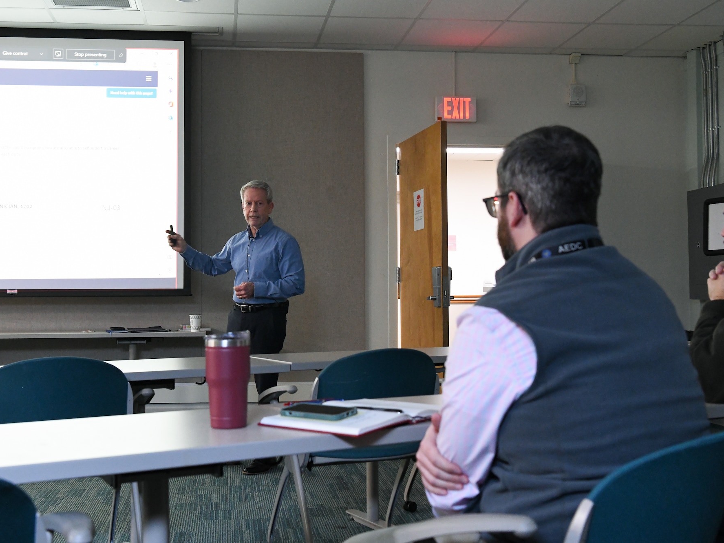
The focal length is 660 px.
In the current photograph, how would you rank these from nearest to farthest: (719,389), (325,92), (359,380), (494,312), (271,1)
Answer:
1. (494,312)
2. (719,389)
3. (359,380)
4. (271,1)
5. (325,92)

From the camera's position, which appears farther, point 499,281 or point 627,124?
point 627,124

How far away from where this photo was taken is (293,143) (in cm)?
518

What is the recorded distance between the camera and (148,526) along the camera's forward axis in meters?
1.28

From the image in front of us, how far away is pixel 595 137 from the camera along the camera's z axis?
18.0 feet

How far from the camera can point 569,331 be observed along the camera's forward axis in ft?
3.06

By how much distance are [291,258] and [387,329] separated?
5.38 feet

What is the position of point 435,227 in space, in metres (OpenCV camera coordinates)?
(0.51, -0.31, 4.52)

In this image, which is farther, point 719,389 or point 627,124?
point 627,124

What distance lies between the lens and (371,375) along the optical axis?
2215 mm

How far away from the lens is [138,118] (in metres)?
4.78

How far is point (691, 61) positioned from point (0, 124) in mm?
5431

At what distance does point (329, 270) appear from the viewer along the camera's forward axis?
5.23 metres

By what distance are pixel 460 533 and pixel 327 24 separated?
4.47 meters

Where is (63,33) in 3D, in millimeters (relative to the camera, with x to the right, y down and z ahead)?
(-2137, -1703, 4754)

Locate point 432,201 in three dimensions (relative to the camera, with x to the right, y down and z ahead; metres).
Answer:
(0.49, -0.49, 4.58)

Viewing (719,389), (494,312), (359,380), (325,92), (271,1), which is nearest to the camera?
(494,312)

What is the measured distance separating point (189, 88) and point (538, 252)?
4289mm

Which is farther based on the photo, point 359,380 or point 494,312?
point 359,380

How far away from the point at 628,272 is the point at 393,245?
14.1 feet

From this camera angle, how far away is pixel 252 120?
5.13 metres

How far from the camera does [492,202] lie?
1.27 m

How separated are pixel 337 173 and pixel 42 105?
2170mm
